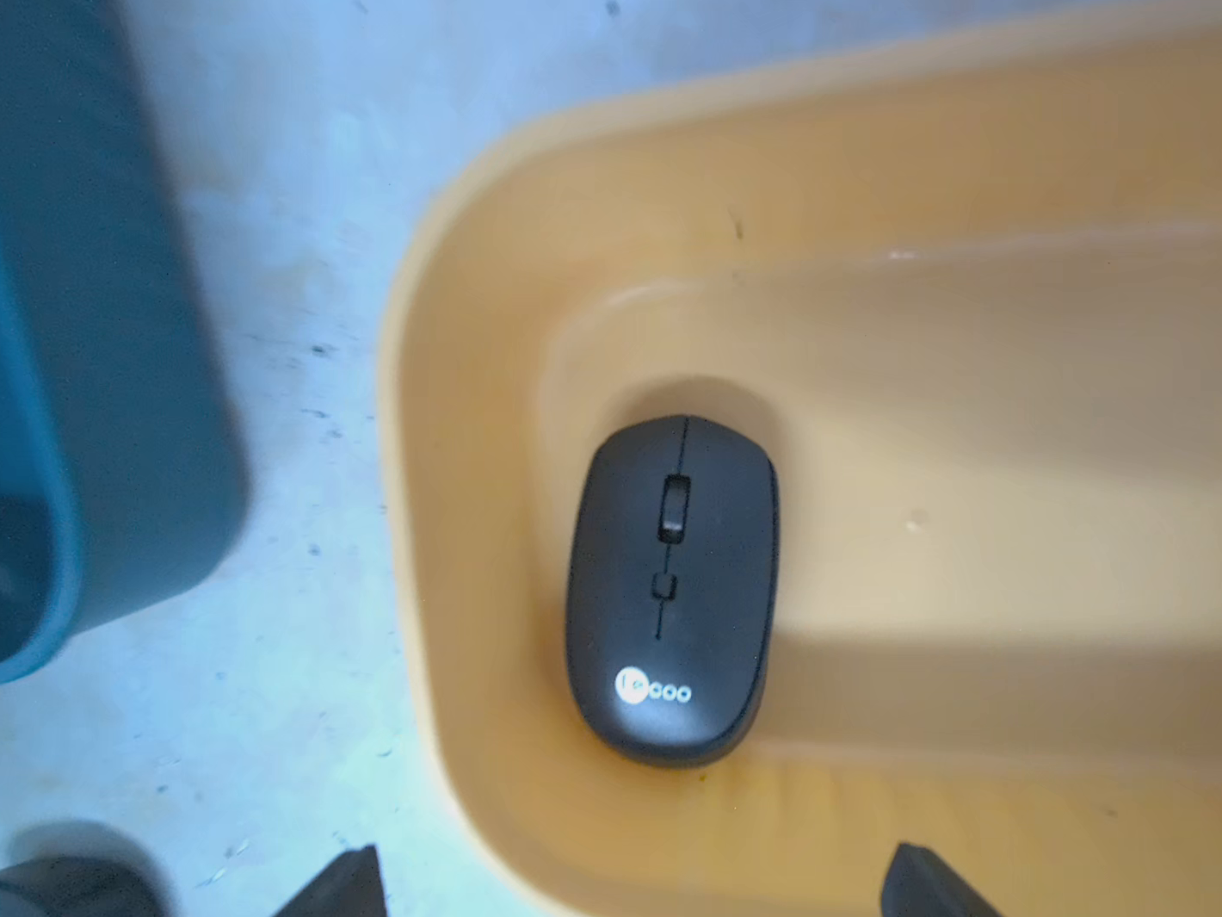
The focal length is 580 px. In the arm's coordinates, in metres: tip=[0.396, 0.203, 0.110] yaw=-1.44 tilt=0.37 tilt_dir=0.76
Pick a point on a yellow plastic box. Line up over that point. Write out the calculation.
Yellow plastic box: pixel (451, 662)
Going straight down, the gripper lands at: (691, 695)
Gap right in the picture ≈ -0.055 m
Gap up in the picture ≈ 0.012 m
Picture right, in the arm's axes = (cos(yaw), sin(yaw)) = (cos(-1.44), sin(-1.44)) = (0.130, -0.991)
Picture up, in the arm's axes = (-sin(yaw), cos(yaw)) = (0.991, 0.130)
Move = gap right × picture right + gap up × picture up = -0.055 × (0.130, -0.991) + 0.012 × (0.991, 0.130) = (0.005, 0.056) m
Target = tip + move = (0.396, 0.203) + (0.005, 0.056) = (0.401, 0.259) m
Distance to move = √(0.005² + 0.056²) = 0.056 m
Already lined up (within 0.02 m)? 0.056 ≥ 0.02, so no
